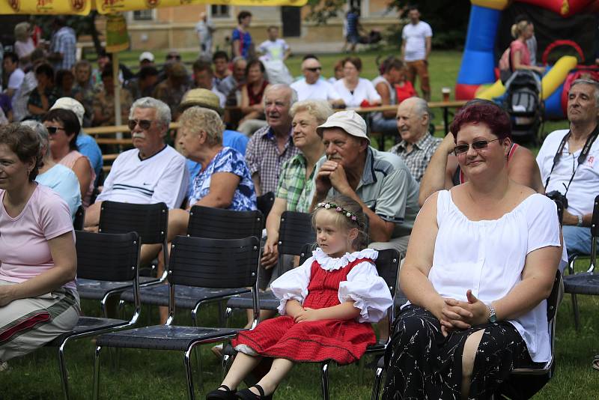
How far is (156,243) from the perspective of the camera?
11620mm

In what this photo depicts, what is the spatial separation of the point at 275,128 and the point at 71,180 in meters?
2.20

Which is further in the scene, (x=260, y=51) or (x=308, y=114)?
(x=260, y=51)

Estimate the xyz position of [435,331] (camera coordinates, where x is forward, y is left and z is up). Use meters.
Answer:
(7.36, -0.55, -0.53)

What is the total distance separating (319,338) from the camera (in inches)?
322

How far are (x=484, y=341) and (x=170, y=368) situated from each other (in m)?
3.94

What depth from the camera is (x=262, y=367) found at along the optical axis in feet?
27.8

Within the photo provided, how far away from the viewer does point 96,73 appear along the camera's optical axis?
27493 millimetres

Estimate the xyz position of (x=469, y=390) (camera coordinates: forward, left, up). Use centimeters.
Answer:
(713, -67, -75)

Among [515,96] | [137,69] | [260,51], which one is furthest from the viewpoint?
[137,69]

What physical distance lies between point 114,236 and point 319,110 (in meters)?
1.92

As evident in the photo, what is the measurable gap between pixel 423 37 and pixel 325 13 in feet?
128

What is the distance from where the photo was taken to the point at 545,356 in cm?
749

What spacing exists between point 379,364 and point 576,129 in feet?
13.2

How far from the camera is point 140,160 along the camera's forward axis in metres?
12.9

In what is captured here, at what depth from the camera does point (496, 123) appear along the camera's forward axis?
7647mm

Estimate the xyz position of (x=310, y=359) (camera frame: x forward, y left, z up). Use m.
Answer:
(7.98, -0.05, -0.70)

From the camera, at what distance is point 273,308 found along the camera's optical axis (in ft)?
32.8

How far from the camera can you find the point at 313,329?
27.2ft

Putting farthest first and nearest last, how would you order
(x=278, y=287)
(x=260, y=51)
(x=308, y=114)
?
(x=260, y=51)
(x=308, y=114)
(x=278, y=287)

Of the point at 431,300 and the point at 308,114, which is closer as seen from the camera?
the point at 431,300

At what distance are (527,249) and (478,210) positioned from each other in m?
0.36
